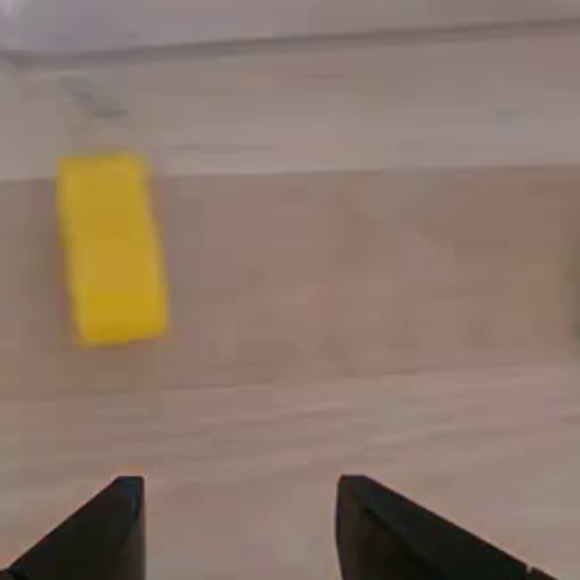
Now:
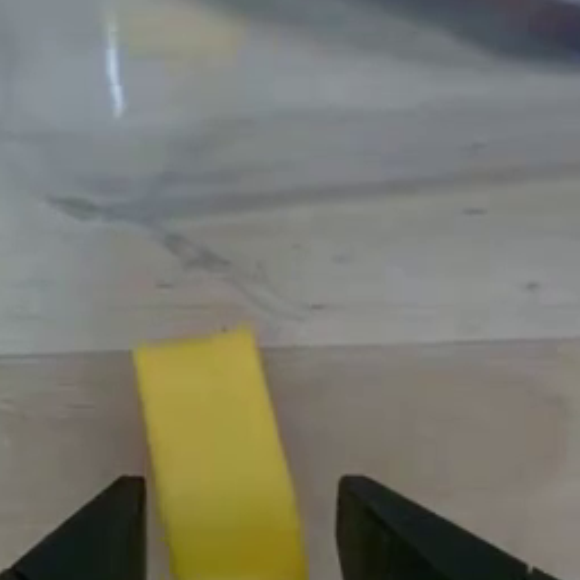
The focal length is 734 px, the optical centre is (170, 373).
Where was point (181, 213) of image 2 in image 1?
[87, 72]
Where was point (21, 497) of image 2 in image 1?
out of view
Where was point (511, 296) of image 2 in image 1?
[328, 136]
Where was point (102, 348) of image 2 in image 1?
[31, 176]
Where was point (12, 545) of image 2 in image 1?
out of view
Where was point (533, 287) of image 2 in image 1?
[344, 130]
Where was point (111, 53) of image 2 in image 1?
out of view
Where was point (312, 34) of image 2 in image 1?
out of view
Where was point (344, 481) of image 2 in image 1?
on the gripper
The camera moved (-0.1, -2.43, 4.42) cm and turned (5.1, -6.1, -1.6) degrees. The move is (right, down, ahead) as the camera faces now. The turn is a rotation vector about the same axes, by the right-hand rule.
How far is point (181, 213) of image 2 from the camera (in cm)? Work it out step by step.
Same point in image 1: (87, 72)
Lens distortion: small
Corrected for the turn = (87, 72) rotated by (-5.1, 6.1, 1.6) degrees = (174, 146)
Parallax in y = 146 - 213 = -67 px
Pixels from centre = 146 - 373 = -227 px
Depth = (focal length * move down - pixels from centre * move ahead) / parallax = (734 * (-2.43) - (-227) * 4.42) / (-67) = (-1783.62 - (-1003.34)) / (-67) = -780.28 / (-67) = 11.6 cm
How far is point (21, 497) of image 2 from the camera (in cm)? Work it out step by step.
Same point in image 1: out of view, so can't triangulate
Depth: about 11.7 cm
